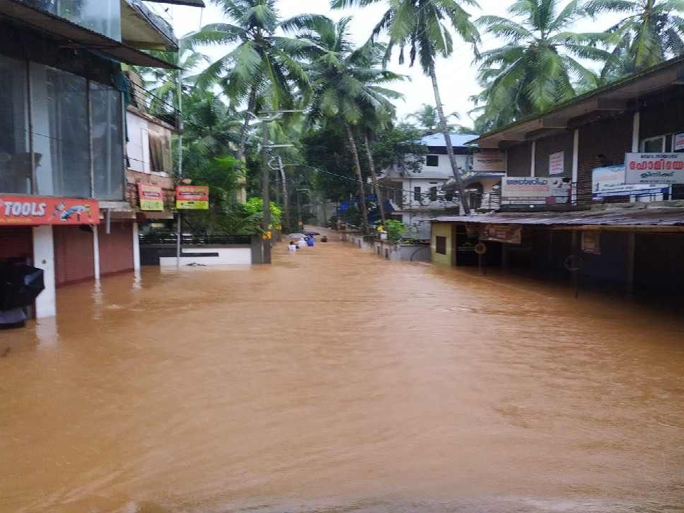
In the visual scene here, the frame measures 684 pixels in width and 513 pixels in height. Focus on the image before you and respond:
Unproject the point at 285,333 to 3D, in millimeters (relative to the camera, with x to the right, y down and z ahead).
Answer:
(-1085, 1484, 11733)

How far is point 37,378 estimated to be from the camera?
863cm

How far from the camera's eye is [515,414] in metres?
6.87

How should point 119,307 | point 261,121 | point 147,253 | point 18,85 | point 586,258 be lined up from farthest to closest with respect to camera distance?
point 261,121
point 147,253
point 586,258
point 119,307
point 18,85

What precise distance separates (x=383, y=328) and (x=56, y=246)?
10.7 metres

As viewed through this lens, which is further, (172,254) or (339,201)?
(339,201)

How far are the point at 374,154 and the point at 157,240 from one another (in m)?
19.4

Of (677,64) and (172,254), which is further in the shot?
(172,254)

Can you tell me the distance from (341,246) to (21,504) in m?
37.5

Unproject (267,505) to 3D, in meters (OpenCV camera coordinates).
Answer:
(-0.59, 1.98, 4.82)

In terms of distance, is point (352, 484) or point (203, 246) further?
point (203, 246)

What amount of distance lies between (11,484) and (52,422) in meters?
1.56

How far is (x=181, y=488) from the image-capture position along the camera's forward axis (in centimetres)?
520

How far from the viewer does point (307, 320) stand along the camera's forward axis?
13040 mm

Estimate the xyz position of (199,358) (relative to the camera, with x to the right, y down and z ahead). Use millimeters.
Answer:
(-2237, 1619, 9686)

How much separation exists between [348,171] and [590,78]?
68.5 ft

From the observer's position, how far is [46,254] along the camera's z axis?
1269 centimetres

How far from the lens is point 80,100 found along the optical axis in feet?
44.2

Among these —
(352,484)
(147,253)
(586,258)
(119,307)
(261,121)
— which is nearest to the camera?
(352,484)

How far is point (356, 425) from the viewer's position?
6638 millimetres

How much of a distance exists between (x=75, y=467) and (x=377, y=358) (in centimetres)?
497

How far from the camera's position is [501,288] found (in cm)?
1867

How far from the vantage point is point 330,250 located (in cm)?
3743
